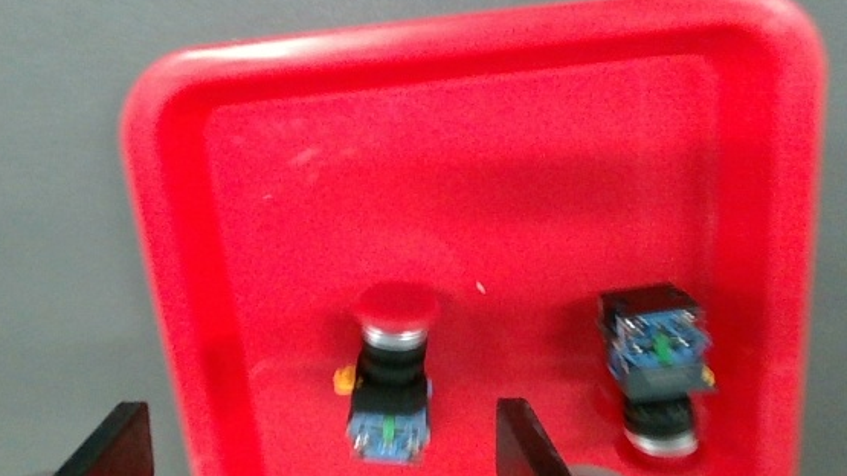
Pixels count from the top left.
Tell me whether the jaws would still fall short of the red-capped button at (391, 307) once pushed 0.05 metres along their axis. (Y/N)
Y

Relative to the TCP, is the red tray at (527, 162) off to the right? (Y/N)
Y

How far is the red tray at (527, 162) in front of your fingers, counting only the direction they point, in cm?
9.6 centimetres along the approach axis.

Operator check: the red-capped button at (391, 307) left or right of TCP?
Right.

